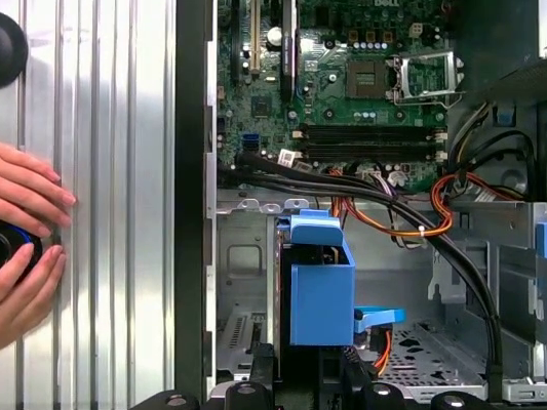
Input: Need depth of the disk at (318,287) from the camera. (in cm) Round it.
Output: 13
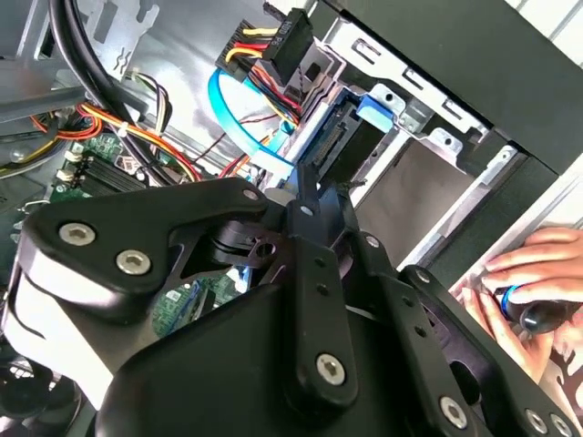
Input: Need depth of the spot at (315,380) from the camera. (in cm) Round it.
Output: 6
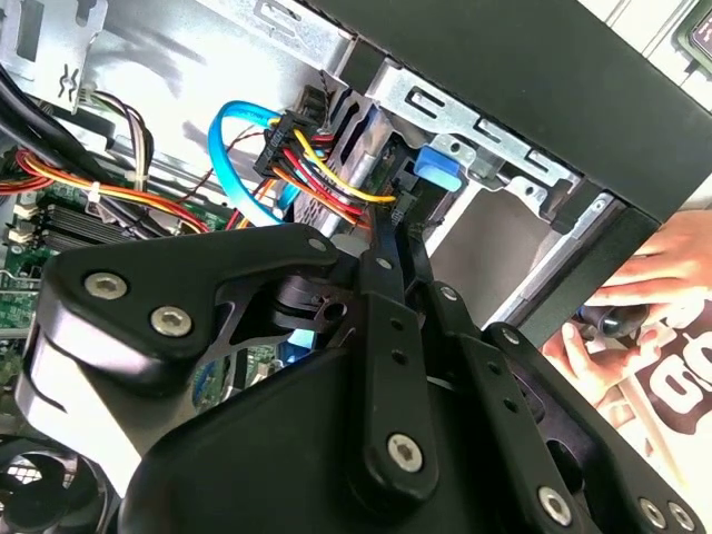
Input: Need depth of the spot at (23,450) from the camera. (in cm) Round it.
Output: 34
